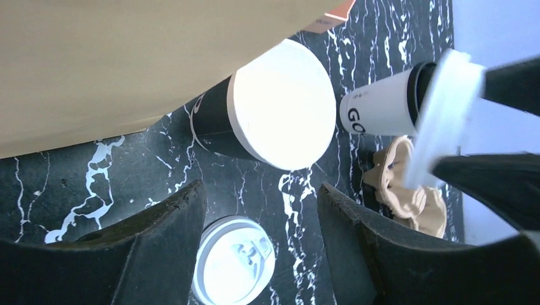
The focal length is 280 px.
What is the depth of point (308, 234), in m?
0.342
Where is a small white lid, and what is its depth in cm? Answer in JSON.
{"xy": [456, 82], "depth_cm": 13.8}
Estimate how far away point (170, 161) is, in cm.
24.6
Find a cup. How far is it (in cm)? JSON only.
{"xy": [379, 108], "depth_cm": 32.6}
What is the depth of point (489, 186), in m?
0.132
